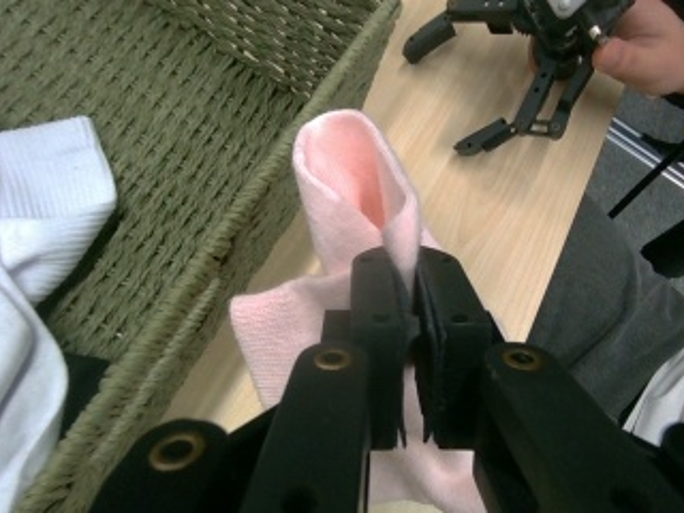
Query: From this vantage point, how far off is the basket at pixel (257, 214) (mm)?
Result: 183 mm
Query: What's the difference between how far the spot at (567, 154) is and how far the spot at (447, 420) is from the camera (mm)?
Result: 279 mm
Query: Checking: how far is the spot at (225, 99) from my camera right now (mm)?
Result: 301 mm
